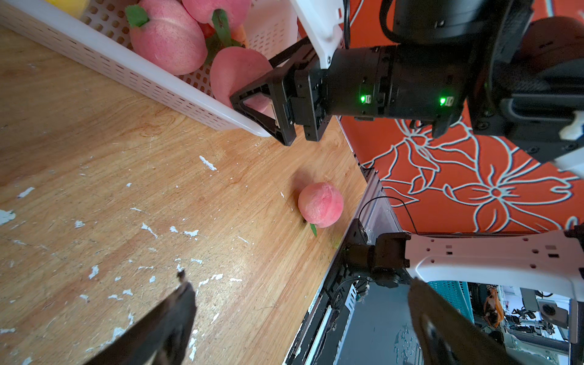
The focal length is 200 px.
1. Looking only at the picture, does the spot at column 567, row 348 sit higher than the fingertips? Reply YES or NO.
NO.
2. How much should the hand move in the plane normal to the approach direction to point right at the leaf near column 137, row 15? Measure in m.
The alignment correction needed for the leaf near column 137, row 15 in the end effector's frame is 0.153 m to the left and 0.129 m up.
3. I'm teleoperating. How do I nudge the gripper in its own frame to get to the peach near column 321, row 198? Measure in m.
It's 0.046 m to the right, 0.102 m down and 0.237 m forward.
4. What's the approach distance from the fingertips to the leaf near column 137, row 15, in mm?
Close to 180 mm.
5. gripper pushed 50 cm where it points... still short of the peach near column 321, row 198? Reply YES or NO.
NO
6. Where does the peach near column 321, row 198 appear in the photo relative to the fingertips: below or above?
In the photo, the peach near column 321, row 198 is above the fingertips.
